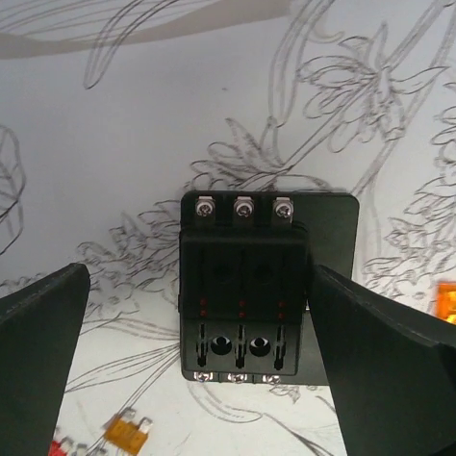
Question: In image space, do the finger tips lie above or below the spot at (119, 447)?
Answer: Above.

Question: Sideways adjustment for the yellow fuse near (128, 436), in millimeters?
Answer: 29 mm to the left.

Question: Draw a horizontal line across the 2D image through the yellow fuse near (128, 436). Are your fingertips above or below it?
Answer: Above.

